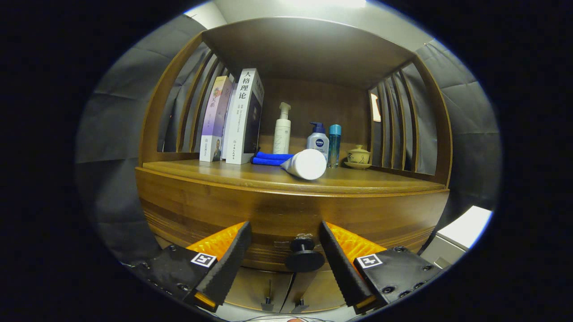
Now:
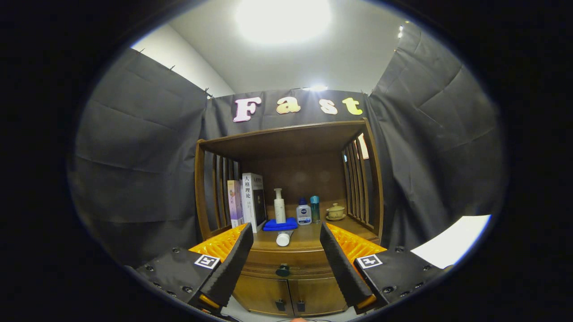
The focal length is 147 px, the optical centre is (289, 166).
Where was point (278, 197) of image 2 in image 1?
[284, 116]
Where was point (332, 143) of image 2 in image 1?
[367, 68]
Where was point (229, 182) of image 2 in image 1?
[218, 80]
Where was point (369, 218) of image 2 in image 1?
[415, 164]
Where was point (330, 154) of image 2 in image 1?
[354, 90]
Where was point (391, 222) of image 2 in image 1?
hidden
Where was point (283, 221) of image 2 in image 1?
[285, 152]
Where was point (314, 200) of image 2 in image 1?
[335, 130]
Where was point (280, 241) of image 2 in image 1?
[301, 163]
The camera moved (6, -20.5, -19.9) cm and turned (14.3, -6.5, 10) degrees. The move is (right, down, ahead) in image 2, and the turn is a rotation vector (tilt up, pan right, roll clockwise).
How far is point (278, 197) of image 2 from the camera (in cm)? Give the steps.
Match in image 1: (284, 116)
Lens distortion: too large to triangulate
Estimated depth ≈ 62.0 cm
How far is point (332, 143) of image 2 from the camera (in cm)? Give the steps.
Match in image 1: (367, 68)
Lens distortion: too large to triangulate
Estimated depth ≈ 56.2 cm
